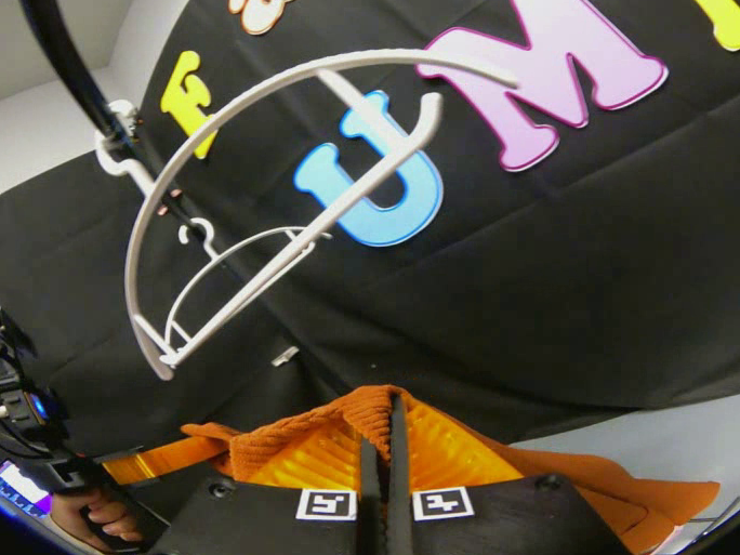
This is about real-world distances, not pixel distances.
Pixel [345, 338] and pixel [431, 480] sit about 97.6 centimetres from each other.
Measured from the camera, pixel [426, 398] is 107.3 centimetres away.
The distance from the camera to pixel [247, 331] is 119.2 centimetres.
For pixel [269, 65] versus pixel [431, 480], closer to the camera is pixel [431, 480].
Measured in 3D, the distance from pixel [472, 203] to pixel [215, 306] is 98.0 centimetres.
Between pixel [215, 306] and pixel [472, 203], the one closer to the camera is pixel [472, 203].
